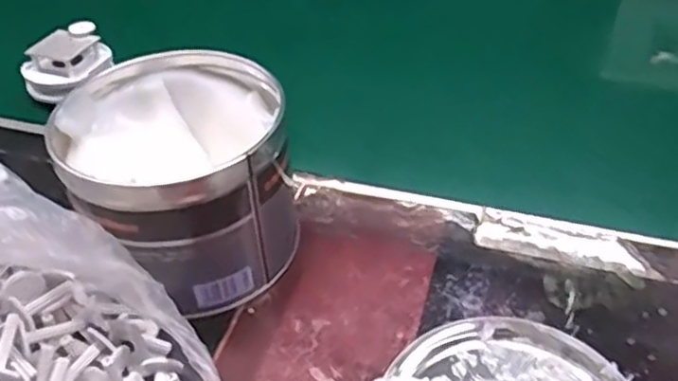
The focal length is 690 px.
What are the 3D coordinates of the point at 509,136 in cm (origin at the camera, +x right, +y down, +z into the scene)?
(27.4, -8.7, 110.5)

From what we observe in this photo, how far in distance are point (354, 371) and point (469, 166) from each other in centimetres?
81.3

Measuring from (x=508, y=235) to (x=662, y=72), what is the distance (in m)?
0.490

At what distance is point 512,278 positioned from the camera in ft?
1.352

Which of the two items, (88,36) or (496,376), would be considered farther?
(88,36)

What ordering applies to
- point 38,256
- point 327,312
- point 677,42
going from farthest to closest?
point 677,42, point 327,312, point 38,256

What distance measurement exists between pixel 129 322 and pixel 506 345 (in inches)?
8.02

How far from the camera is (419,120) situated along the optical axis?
1.139 meters

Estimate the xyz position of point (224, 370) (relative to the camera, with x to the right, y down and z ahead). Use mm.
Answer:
(-61, 96, 368)

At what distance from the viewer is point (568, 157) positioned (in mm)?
1080

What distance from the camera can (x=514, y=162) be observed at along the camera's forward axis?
43.81 inches

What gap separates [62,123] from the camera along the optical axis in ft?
1.264

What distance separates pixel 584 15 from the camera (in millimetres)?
959

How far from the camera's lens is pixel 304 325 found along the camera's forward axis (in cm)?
39.0

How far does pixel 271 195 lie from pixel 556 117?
0.790 meters

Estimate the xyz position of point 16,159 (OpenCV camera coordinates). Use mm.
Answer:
(-247, -24, 528)

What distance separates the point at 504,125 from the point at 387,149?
19.7 cm

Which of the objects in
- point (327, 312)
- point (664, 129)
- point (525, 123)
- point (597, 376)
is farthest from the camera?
point (525, 123)

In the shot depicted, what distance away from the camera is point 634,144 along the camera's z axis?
1.021 metres

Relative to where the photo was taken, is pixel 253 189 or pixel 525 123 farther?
pixel 525 123

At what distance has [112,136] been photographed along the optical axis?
0.420m

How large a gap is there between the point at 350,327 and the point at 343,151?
79.6 cm

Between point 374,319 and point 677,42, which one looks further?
point 677,42
